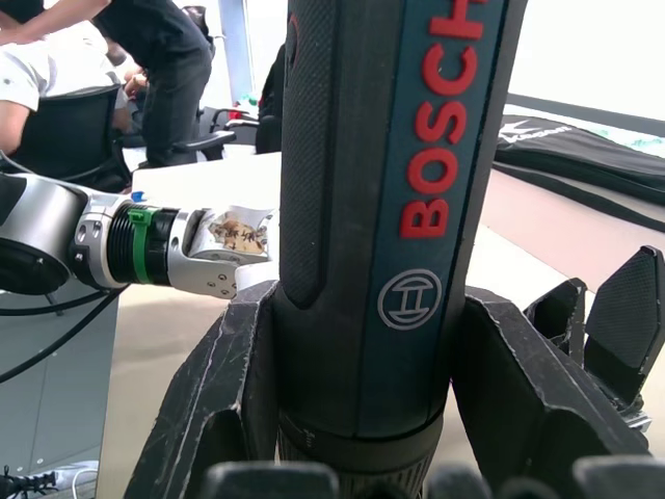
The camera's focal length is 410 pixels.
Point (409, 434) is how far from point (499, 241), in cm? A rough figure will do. around 40cm
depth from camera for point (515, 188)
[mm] around 580mm
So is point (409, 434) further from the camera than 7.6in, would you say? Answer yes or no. no
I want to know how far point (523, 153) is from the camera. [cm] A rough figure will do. around 63cm
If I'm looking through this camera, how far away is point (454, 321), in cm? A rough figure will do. around 7cm
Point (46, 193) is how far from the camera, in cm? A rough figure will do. around 26cm
